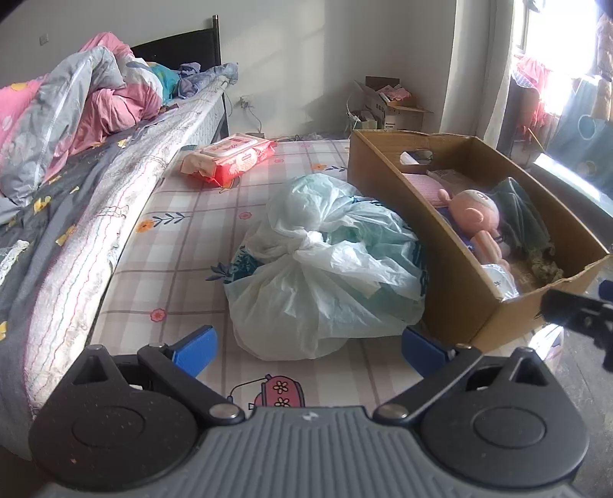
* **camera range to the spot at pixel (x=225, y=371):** 10.5 inches
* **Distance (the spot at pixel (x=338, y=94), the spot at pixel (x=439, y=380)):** 84.3 inches
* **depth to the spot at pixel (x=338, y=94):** 71.1 inches
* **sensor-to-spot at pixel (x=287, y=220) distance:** 11.4 inches
